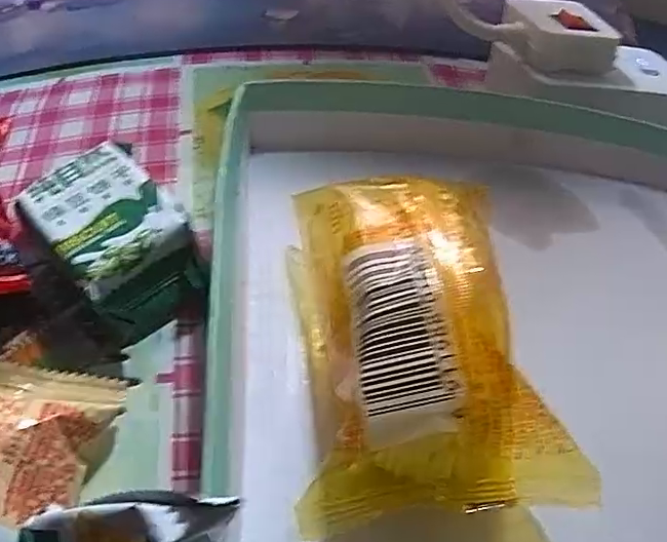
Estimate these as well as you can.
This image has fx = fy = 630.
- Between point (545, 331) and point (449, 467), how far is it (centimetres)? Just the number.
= 8.6
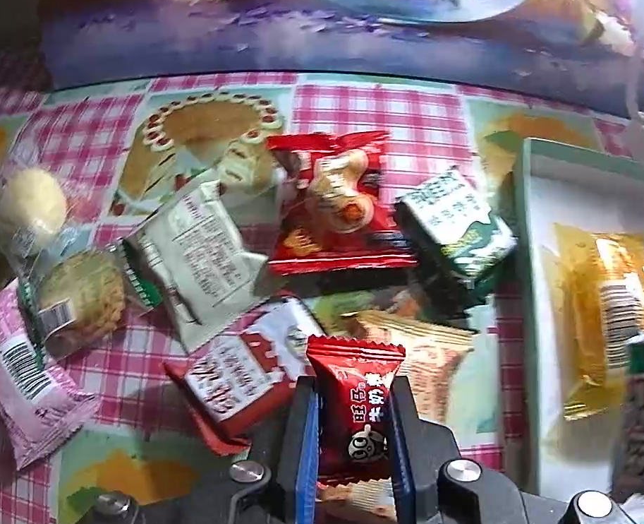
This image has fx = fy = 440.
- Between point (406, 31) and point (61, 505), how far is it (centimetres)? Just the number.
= 38.2
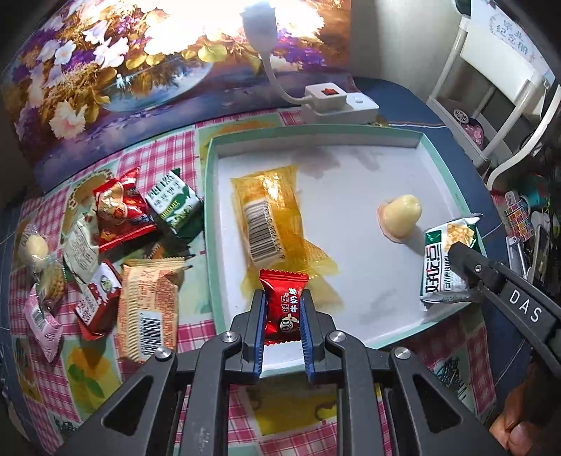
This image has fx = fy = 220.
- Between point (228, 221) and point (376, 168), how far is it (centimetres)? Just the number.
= 18.4
